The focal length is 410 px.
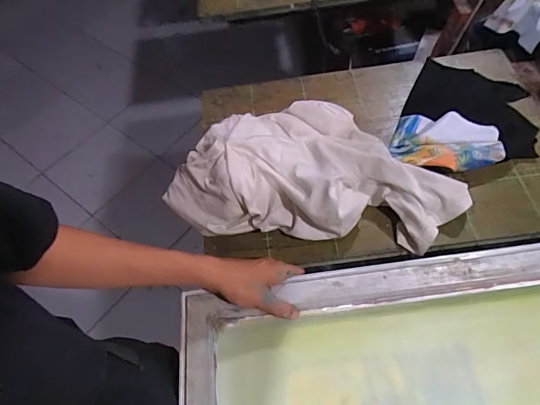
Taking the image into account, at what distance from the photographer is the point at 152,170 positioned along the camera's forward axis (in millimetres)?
1958

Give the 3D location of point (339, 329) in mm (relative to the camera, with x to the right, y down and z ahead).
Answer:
(92, 167, 532)

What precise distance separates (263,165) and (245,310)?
0.202 m

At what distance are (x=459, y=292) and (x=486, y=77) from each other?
17.10 inches

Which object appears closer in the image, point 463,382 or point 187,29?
point 463,382

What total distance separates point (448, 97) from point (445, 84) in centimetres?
3.6

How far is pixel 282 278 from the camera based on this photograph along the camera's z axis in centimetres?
52.7

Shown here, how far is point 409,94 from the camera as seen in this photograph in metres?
0.732

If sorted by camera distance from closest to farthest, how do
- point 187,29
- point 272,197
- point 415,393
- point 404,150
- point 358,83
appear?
1. point 415,393
2. point 272,197
3. point 404,150
4. point 358,83
5. point 187,29

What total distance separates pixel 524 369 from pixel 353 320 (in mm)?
207

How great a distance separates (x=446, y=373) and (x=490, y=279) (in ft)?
0.442

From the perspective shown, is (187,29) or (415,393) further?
(187,29)

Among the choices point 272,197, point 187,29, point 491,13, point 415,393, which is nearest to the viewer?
point 415,393

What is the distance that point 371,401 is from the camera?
484 mm

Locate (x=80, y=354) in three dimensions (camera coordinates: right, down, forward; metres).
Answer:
(-0.163, 0.132, 0.351)

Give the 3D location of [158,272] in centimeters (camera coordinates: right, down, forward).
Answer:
(-13.3, 8.4, 48.7)

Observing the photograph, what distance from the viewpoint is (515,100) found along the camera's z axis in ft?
2.312

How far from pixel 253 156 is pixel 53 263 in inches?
11.60

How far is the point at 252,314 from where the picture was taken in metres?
0.546

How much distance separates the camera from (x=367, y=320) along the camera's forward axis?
536 mm

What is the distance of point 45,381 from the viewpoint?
0.997ft

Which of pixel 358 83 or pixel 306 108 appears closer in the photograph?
pixel 306 108

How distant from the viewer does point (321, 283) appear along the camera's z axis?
0.544m
